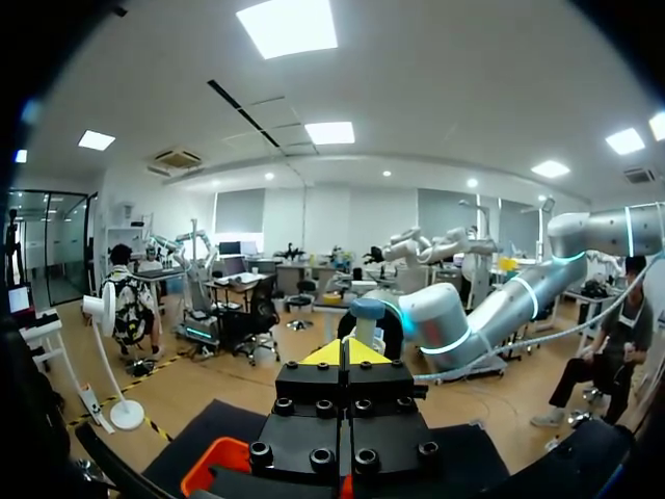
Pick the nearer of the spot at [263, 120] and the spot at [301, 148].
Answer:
spot at [263, 120]
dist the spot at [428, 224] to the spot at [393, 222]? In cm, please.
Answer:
84
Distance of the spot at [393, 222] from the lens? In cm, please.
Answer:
474
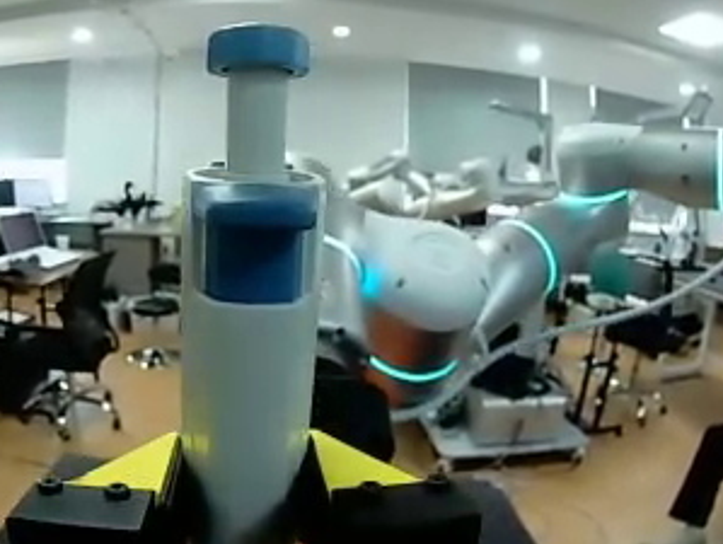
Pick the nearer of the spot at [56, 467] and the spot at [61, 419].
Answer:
spot at [56, 467]
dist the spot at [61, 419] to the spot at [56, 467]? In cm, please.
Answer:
171
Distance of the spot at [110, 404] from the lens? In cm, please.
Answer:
228
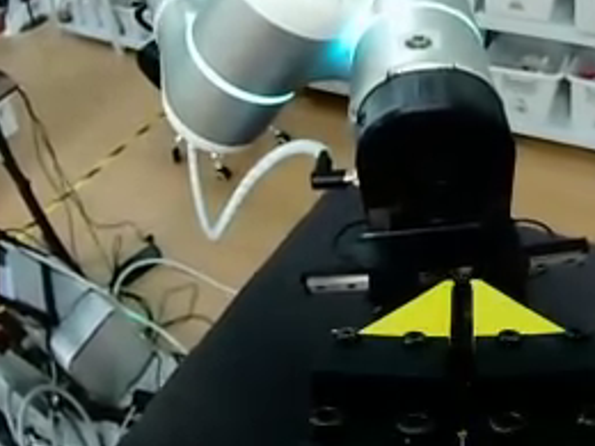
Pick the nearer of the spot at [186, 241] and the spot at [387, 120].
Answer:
spot at [387, 120]
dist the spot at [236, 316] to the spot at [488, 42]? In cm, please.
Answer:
160
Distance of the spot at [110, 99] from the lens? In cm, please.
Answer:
270
